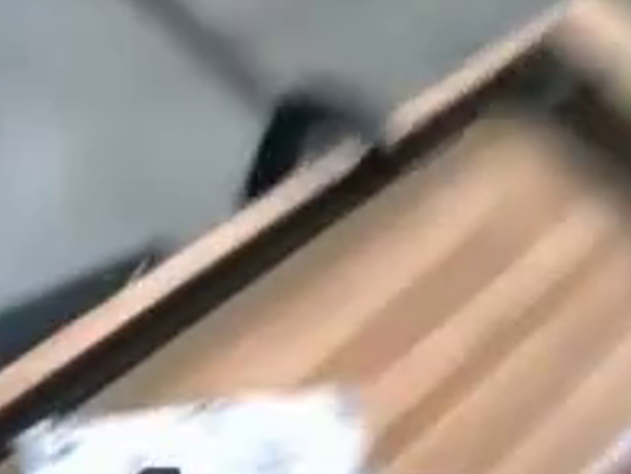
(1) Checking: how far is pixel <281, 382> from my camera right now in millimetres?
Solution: Its depth is about 626 mm.
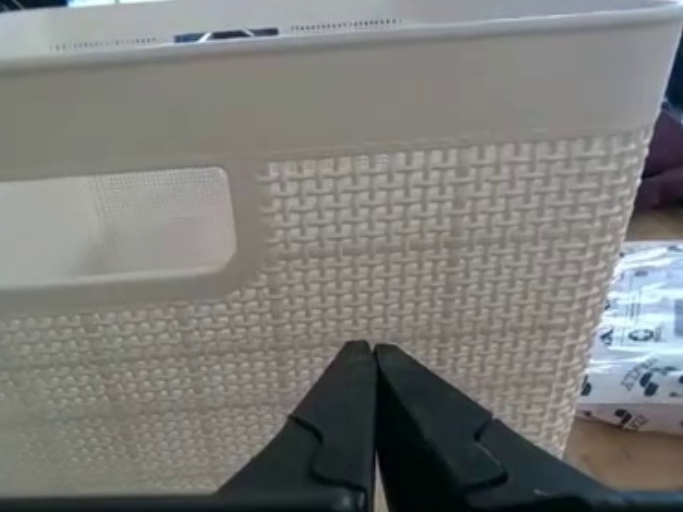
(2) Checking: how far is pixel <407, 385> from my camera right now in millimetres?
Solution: Its depth is about 86 mm.
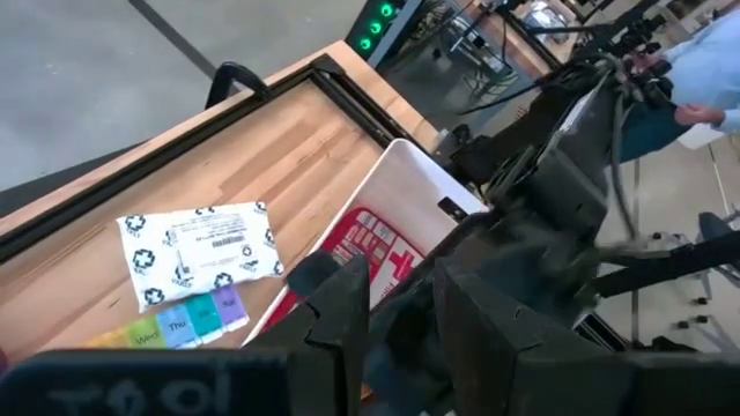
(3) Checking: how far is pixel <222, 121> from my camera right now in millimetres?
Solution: Its depth is about 607 mm.
